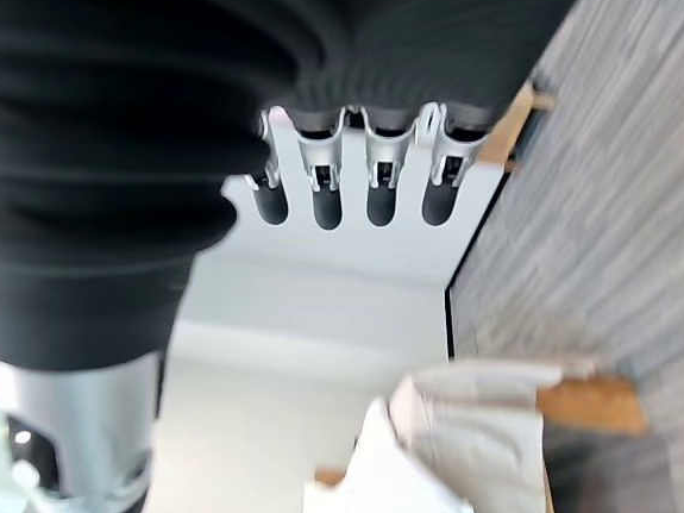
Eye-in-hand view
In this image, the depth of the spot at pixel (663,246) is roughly 0.781 meters.
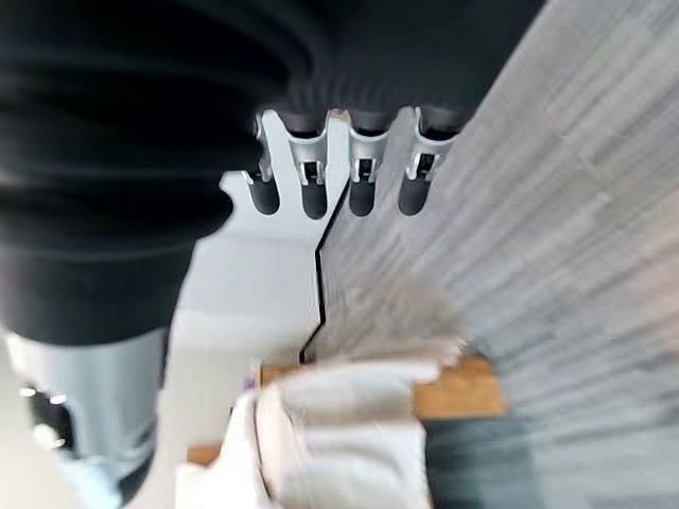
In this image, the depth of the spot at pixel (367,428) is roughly 0.587 meters.
